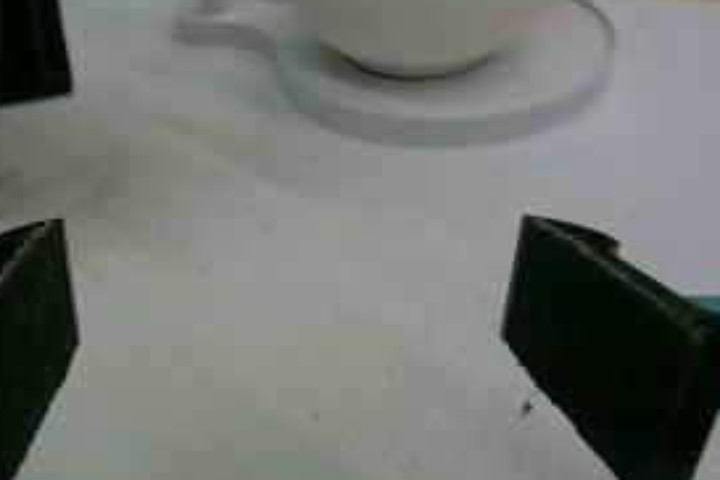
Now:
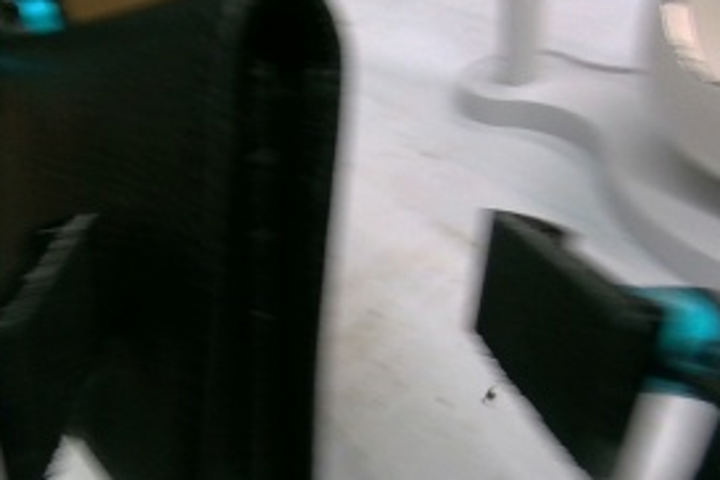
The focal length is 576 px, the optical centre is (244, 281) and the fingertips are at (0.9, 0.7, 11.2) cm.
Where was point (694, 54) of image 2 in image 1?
out of view
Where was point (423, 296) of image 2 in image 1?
[144, 167]
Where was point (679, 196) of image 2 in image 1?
[322, 72]
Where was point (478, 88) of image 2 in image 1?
[184, 16]
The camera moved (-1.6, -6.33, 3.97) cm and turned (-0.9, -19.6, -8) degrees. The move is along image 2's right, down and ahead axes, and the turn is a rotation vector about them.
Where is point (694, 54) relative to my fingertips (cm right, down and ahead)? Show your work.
In image 1: out of view, so can't triangulate
Depth by eye ≈ 17.3 cm
Right of the camera ≈ 13.7 cm
Down from the camera ≈ -6.9 cm
From the fingertips = (right, down, depth) - fingertips = (13.7, -6.9, 17.3) - (0.9, 0.7, 11.2) = (12.8, -7.6, 6.1) cm
Between the fingers? no
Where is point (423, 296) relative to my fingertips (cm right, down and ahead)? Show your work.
In image 1: (144, 167)
Lens distortion: small
Corrected for the turn = (144, 167) rotated by (0.9, 19.6, 8) degrees = (360, 158)
Disparity in y = 158 - 296 = -138 px
Pixels from centre = 158 - 281 = -123 px
Depth = (focal length * move down - pixels from centre * move ahead) / disparity = (576 * (-6.33) - (-123) * 3.97) / (-138) = (-3646.08 - (-488.31)) / (-138) = -3157.77 / (-138) = 22.9 cm
Right of the camera = (x - centre x) * depth / focal length = (423 - 244) * 22.9 / 576 = 7.1 cm
Down from the camera = (y - centre y) * depth / focal length = (296 - 281) * 22.9 / 576 = 0.6 cm
From the fingertips = (right, down, depth) - fingertips = (7.1, 0.6, 22.9) - (0.9, 0.7, 11.2) = (6.2, -0.1, 11.7) cm
Between the fingers? no
